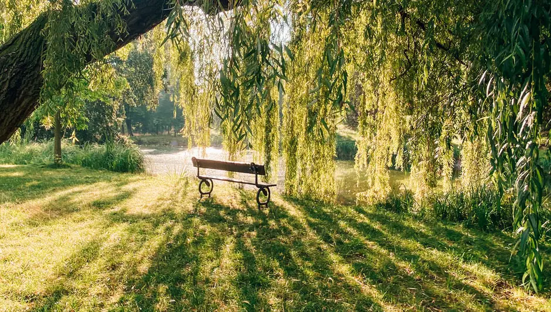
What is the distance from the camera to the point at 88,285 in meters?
3.21

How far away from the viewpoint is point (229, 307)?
290cm

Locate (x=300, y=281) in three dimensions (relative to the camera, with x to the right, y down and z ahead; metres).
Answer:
(0.25, 1.25, 3.38)

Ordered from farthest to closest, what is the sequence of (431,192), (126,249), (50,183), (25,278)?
(50,183), (431,192), (126,249), (25,278)

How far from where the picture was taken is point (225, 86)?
6.98 feet

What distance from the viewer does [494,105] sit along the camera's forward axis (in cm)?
215

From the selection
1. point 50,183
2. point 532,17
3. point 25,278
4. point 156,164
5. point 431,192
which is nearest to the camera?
point 532,17

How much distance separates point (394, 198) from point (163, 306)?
5.12m

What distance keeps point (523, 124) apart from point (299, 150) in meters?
4.82

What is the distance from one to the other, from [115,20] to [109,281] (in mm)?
2565

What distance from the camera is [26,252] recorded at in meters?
3.93

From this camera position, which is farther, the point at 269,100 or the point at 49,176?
the point at 49,176

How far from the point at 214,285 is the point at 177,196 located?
425cm

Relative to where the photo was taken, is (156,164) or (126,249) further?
(156,164)

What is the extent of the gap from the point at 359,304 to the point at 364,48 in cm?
342

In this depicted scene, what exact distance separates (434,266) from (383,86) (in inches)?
114

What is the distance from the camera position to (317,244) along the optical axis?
4445 mm

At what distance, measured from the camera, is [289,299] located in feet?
9.96

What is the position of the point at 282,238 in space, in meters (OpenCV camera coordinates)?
(0.10, 1.14, 4.68)

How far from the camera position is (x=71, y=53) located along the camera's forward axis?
126 inches

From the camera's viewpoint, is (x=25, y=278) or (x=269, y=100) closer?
(x=269, y=100)

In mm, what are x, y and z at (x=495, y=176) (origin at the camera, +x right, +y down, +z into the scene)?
(1784, 167, 2758)

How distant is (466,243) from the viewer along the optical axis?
4520mm
